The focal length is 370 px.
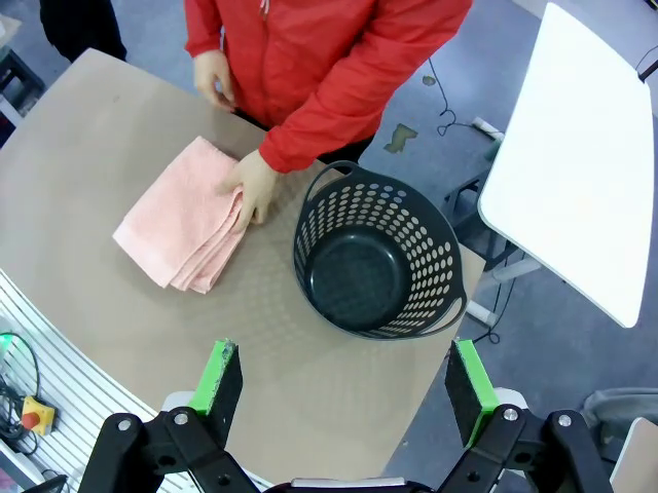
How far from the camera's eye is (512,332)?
1646 mm

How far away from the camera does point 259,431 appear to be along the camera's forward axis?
24.21 inches

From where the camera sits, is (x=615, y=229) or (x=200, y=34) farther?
(x=615, y=229)

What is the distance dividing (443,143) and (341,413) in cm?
163.6

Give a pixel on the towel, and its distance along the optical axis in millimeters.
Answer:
(185, 218), 640 millimeters

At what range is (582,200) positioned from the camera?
0.85 m

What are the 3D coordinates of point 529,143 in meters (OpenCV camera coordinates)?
(0.533, -0.295, 0.865)

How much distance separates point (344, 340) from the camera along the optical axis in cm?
67.7

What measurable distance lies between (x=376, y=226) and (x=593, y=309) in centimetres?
180.7

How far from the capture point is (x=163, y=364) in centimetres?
62.5

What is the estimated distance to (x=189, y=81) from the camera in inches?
69.95

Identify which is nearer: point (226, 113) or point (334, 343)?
point (334, 343)

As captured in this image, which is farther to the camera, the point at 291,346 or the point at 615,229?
the point at 615,229

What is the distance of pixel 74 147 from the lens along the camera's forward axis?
0.71 metres

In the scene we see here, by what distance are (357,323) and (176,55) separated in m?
1.96

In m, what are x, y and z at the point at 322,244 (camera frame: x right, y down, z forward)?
(-0.015, -0.016, 0.697)

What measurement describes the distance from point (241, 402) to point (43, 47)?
9.157 ft

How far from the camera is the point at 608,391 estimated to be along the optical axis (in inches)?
59.07
